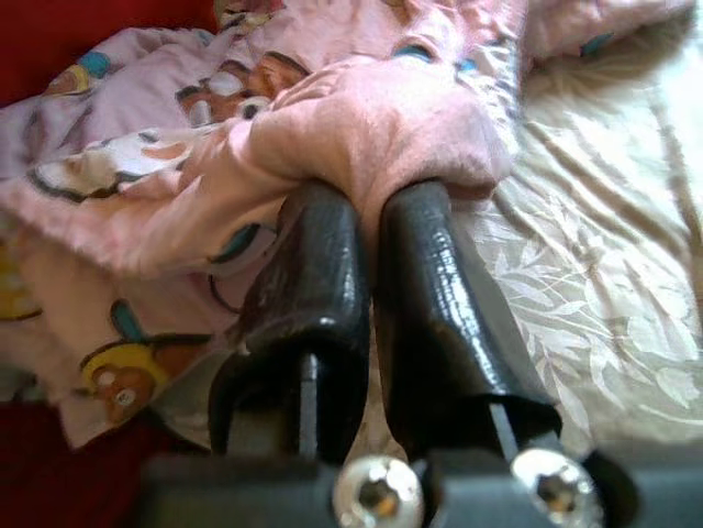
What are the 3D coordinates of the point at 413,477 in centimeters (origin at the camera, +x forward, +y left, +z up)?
(5.7, -0.9, -2.9)

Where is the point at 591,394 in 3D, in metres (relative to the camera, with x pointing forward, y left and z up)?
(0.339, -0.192, -0.105)

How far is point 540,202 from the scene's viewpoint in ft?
1.44

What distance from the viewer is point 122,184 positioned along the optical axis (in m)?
0.34

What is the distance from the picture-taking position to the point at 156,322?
33.7cm

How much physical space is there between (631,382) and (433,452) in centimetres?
35.7

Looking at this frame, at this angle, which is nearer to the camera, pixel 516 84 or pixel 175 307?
pixel 175 307

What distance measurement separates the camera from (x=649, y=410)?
328 millimetres

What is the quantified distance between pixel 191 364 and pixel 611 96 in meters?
0.55

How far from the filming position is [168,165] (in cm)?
34.2

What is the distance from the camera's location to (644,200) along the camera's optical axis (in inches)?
16.90

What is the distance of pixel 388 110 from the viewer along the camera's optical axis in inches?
3.18

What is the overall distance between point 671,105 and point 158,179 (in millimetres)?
562

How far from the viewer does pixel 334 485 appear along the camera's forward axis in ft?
0.17

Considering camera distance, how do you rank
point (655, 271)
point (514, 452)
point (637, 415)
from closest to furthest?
point (514, 452) < point (637, 415) < point (655, 271)

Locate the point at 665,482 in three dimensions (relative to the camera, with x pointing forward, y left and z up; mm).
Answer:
(50, -37, -26)

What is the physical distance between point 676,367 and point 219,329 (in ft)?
1.19

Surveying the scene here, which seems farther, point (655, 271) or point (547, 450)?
point (655, 271)

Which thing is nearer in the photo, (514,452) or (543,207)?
(514,452)

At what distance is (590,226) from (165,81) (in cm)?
49.4

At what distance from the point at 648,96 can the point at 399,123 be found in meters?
0.59

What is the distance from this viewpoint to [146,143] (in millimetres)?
358

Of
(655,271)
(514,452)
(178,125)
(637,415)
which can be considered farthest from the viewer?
(178,125)
